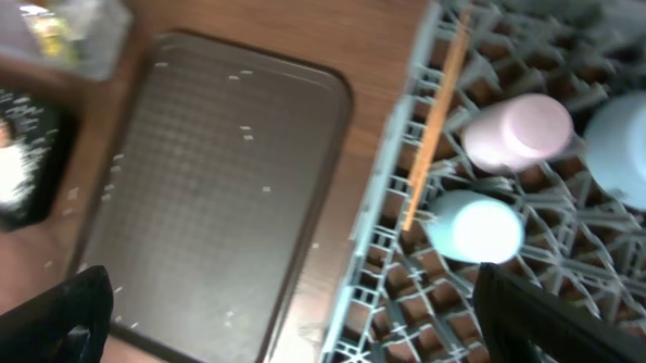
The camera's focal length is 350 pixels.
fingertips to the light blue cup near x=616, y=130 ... 0.375 meters
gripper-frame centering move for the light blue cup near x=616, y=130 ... 0.292 meters to the right / 0.032 meters down
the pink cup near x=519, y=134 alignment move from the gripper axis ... 0.195 meters to the right / 0.031 meters down
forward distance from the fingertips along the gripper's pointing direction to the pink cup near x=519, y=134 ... 0.220 meters
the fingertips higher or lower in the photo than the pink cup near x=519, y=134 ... lower
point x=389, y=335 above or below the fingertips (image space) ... below
